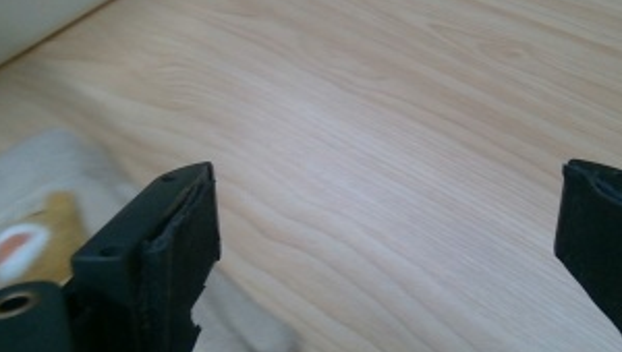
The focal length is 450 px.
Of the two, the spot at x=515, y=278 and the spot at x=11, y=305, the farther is the spot at x=515, y=278.
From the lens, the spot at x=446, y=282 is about 0.207 m away.
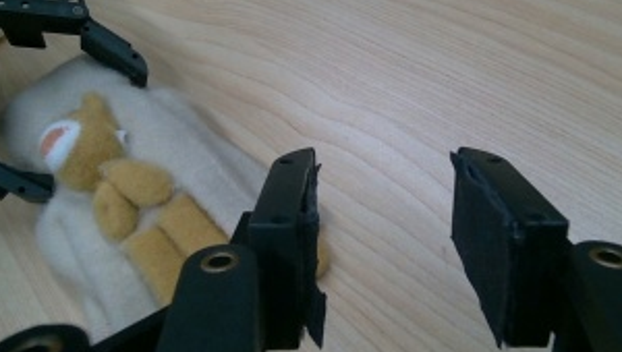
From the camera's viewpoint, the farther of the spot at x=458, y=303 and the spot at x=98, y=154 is the spot at x=98, y=154.
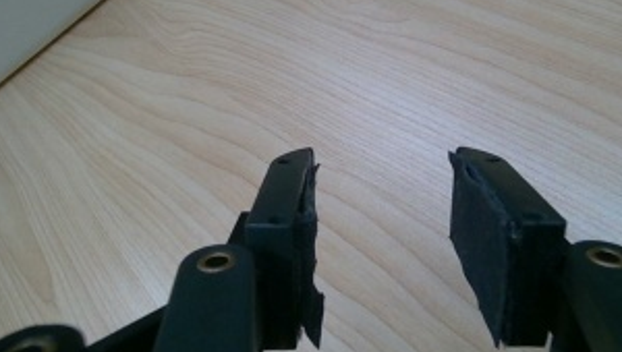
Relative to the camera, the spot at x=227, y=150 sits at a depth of 0.246 m.
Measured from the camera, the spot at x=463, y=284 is 0.171 m away.
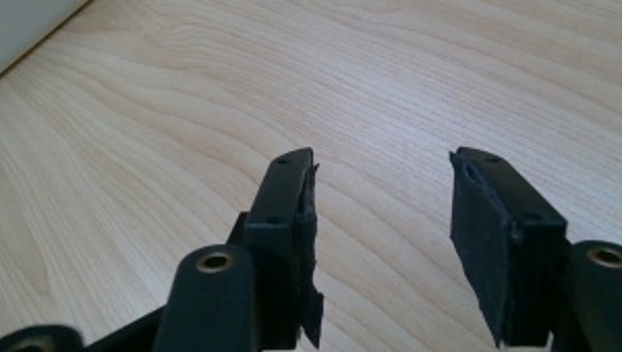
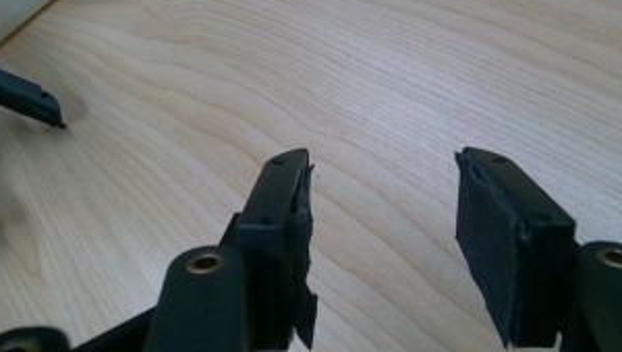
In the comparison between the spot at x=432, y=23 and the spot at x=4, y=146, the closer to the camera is the spot at x=432, y=23.
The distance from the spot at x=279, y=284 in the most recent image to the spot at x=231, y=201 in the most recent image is 0.133 m.
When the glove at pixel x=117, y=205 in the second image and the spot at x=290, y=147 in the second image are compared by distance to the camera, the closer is the glove at pixel x=117, y=205 in the second image.
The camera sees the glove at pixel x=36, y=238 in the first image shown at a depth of 0.186 m.
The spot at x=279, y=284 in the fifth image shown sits 0.076 m from the camera.
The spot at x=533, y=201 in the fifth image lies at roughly 0.073 m from the camera.
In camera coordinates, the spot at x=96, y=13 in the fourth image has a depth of 0.360 m.
